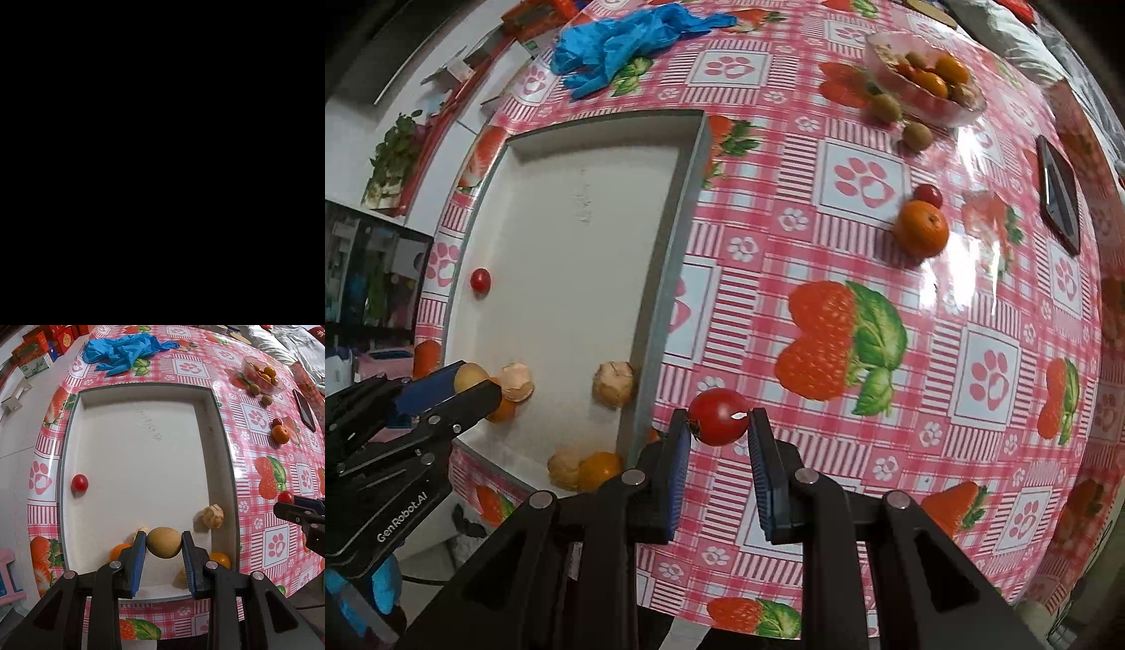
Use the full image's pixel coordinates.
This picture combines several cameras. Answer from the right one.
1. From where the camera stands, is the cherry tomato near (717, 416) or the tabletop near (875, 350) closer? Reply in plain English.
The cherry tomato is in front.
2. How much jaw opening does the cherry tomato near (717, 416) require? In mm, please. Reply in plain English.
24 millimetres wide.
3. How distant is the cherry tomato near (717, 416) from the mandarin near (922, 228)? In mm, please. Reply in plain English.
Roughly 167 millimetres in a straight line.
